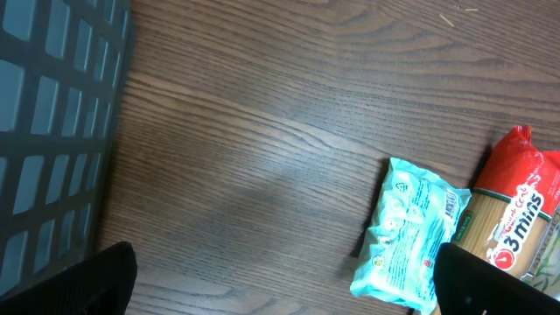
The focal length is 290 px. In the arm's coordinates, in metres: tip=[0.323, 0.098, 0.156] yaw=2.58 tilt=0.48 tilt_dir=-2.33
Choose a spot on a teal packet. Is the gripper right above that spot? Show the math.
Teal packet: at (421, 205)
Going straight down, the gripper lands at: (261, 196)
Offset right in the image ≈ 0.140 m
Offset up in the image ≈ -0.004 m
Image right, in the arm's axes = (cos(yaw), sin(yaw)) = (cos(2.58), sin(2.58)) = (-0.846, 0.533)
Image up, in the arm's axes = (-sin(yaw), cos(yaw)) = (-0.533, -0.846)
Move = offset right × image right + offset up × image up = 0.140 × (-0.846, 0.533) + (-0.004) × (-0.533, -0.846) = (-0.116, 0.078) m
New position = tip + move = (0.323, 0.098) + (-0.116, 0.078) = (0.207, 0.176) m
Distance to move = √((-0.116)² + 0.078²) = 0.140 m
Lined up (within 0.02 m)? 0.140 ≥ 0.02, so no
